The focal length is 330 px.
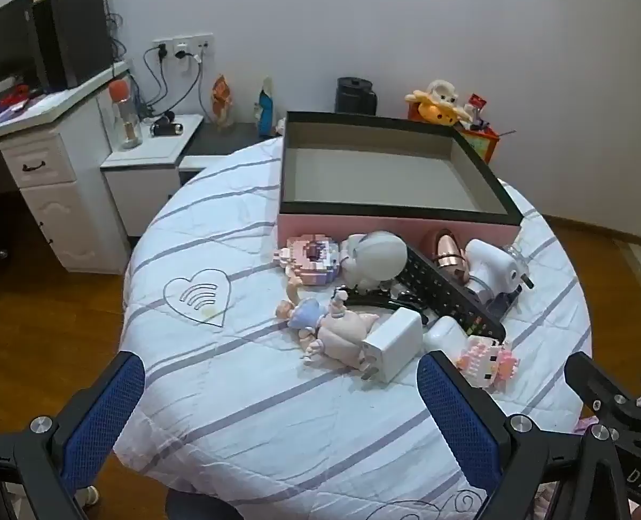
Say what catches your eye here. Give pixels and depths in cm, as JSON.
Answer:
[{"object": "striped white cloth", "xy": [286, 421], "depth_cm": 22.3}, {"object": "white charger block", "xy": [393, 343], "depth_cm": 24.2}, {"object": "black remote", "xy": [446, 290], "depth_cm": 28.6}, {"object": "doll", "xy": [329, 330], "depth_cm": 25.2}]

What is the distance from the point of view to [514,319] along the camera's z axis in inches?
12.08

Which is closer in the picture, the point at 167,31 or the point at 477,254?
the point at 477,254

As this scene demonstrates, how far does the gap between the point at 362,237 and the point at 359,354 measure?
102 millimetres

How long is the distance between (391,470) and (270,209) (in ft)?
1.005

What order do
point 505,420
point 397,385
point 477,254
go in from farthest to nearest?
point 477,254 → point 397,385 → point 505,420

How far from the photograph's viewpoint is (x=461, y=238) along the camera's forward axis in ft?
1.156

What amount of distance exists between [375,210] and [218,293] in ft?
0.565

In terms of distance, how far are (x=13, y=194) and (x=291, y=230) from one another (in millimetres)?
2291

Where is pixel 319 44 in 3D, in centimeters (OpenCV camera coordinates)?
(2.0, -80.9, 105.0)

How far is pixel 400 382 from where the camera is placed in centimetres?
25.4

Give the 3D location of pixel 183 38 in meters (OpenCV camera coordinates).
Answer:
(-0.495, -0.858, 0.974)

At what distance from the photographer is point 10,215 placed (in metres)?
1.343

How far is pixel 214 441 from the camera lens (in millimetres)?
208

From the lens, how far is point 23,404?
72.6 centimetres

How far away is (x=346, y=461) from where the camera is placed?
0.674 feet

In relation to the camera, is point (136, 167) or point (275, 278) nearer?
point (275, 278)

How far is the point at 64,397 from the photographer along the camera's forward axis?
0.793 meters
